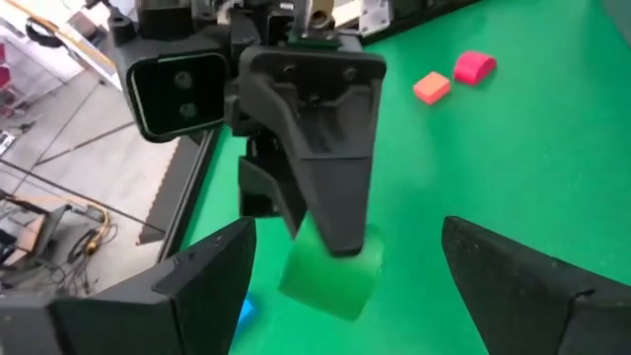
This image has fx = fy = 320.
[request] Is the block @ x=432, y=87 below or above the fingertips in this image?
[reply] above
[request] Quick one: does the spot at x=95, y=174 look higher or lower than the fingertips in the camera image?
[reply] higher
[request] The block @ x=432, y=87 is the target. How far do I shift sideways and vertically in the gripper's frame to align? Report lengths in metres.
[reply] 0.124 to the right, 0.031 up
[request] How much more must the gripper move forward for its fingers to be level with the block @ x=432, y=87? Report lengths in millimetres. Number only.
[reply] 296
